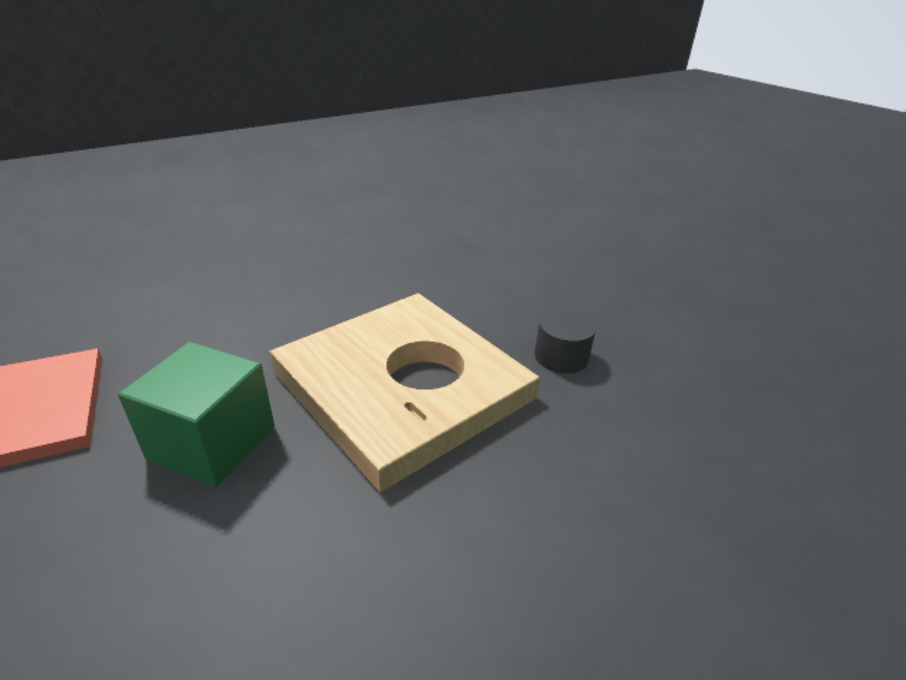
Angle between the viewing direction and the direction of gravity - 54 degrees
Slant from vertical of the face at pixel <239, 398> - 0 degrees
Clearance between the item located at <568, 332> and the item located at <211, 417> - 14.0 cm
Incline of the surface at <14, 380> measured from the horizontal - 0 degrees
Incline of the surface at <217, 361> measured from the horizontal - 0 degrees
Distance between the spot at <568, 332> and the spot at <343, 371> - 11.7 cm
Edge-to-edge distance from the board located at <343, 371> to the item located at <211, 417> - 1.7 cm
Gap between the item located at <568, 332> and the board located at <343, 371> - 2.1 cm
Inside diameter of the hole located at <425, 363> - 3.9 cm
